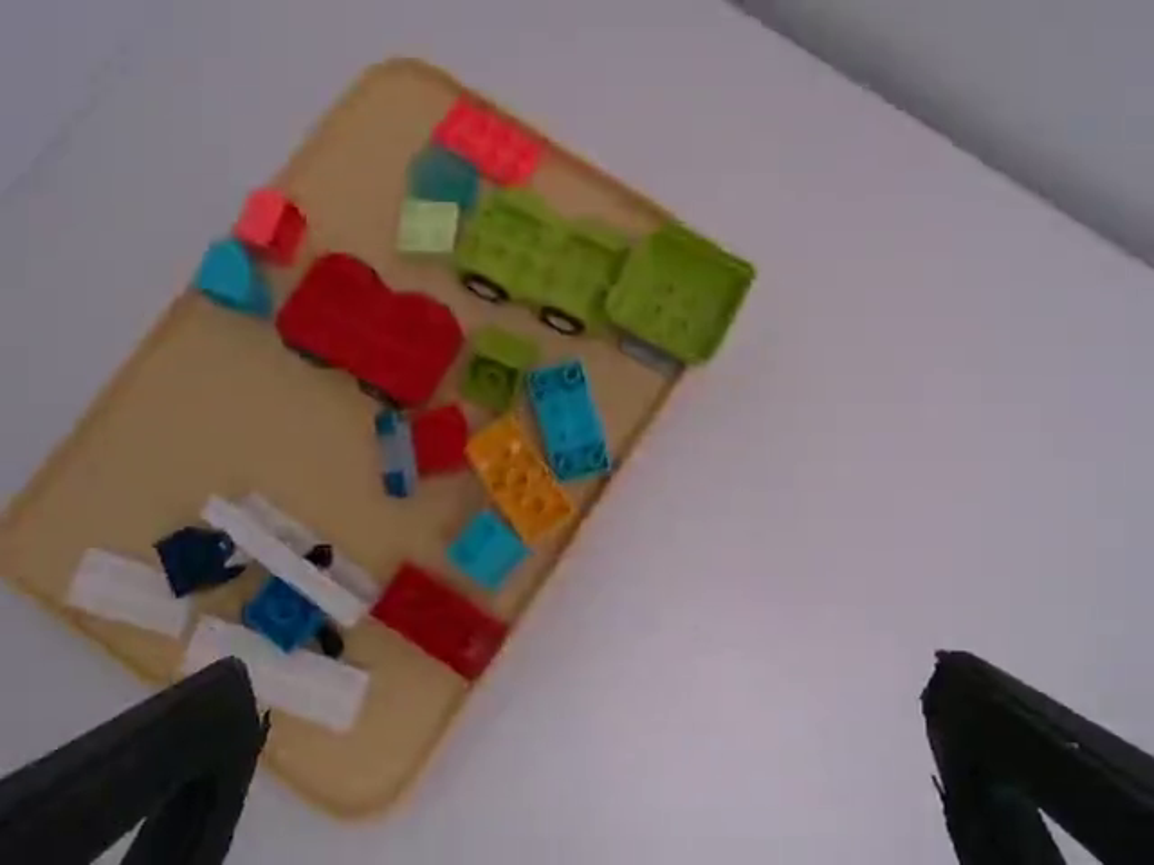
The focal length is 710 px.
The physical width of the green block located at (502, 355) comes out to 3.0 centimeters.
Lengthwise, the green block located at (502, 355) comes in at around 4.3 centimeters.
